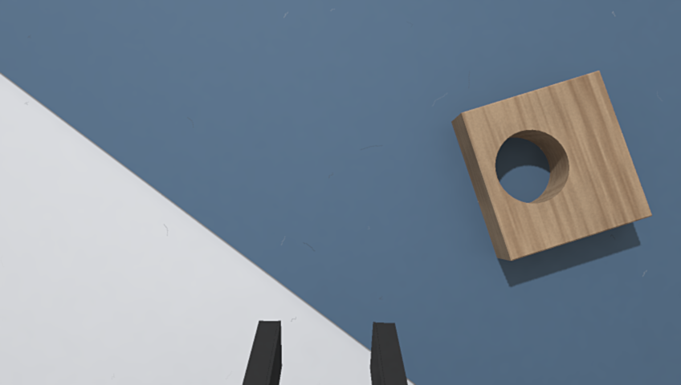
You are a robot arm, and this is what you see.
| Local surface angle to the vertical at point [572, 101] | 90° |
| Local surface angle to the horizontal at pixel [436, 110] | 0° |
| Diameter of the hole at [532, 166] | 1.1 inches |
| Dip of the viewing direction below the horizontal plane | 86° |
